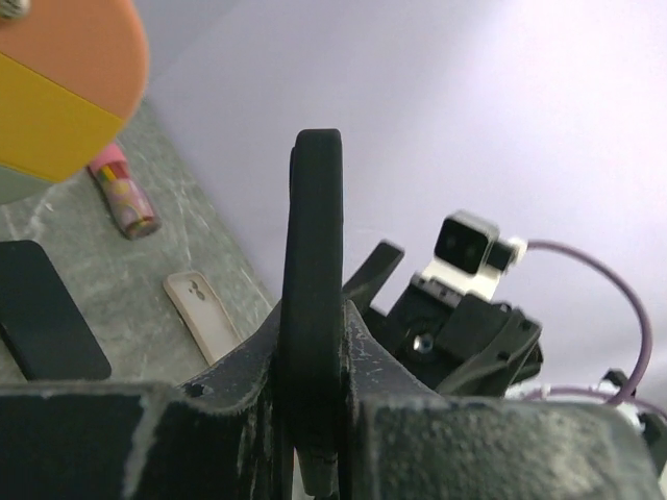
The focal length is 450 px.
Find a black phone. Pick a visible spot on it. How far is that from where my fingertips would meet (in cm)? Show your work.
Where the fingertips would meet: at (321, 305), depth: about 14.9 cm
Black phone: at (7, 268), depth: about 37.6 cm
Ahead = object depth - fingertip depth = 37.6 - 14.9 = 22.7 cm
Right of the fingertips: about -27.5 cm
Down from the fingertips: about -0.4 cm
Total distance = sqrt(ahead^2 + right^2 + down^2) = sqrt(22.7^2 + (-27.5)^2 + (-0.4)^2) = 35.7 cm
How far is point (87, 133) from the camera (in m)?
0.328
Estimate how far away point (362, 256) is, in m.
0.814
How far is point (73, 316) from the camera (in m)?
0.406
